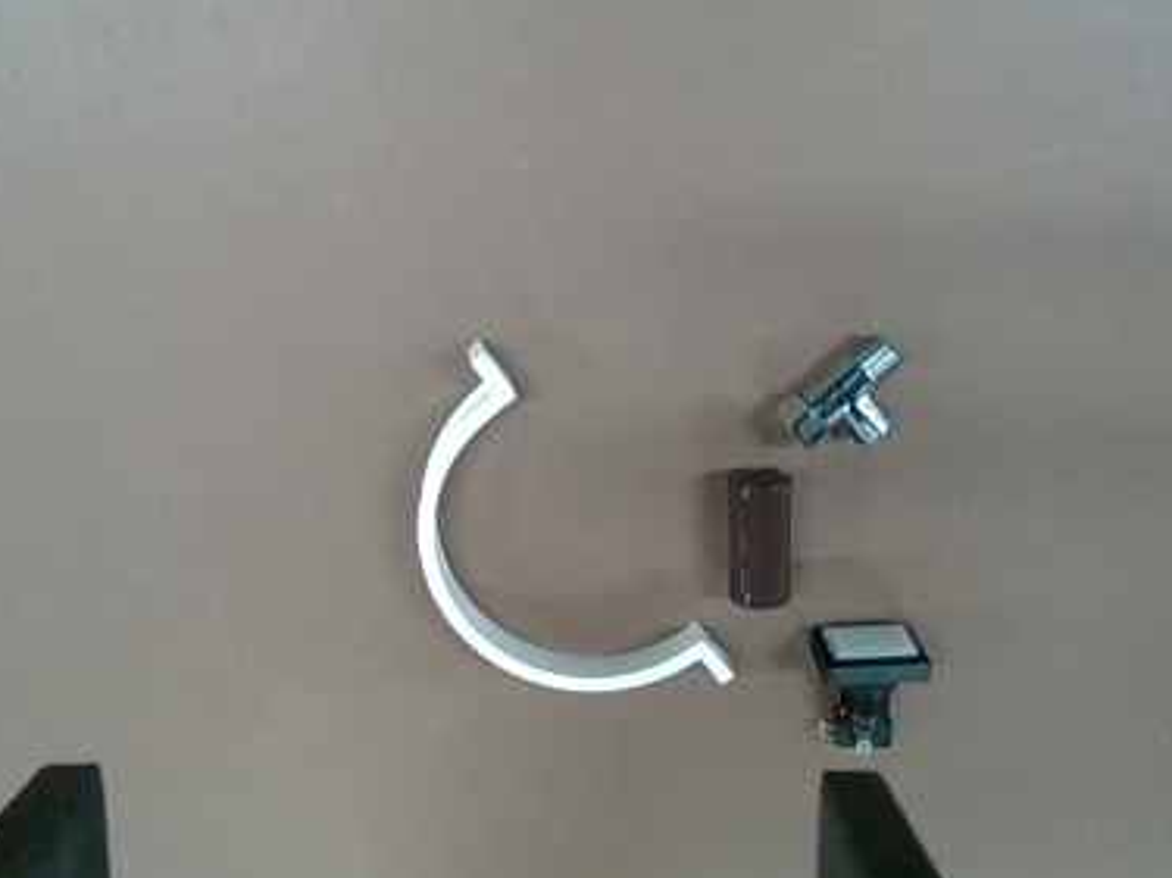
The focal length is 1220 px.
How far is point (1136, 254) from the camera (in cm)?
55.7
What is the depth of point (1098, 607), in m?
0.60
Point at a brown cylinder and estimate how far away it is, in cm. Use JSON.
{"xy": [761, 492], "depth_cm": 54.9}
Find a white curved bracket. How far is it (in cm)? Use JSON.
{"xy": [567, 673], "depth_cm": 57.5}
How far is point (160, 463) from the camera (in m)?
0.56
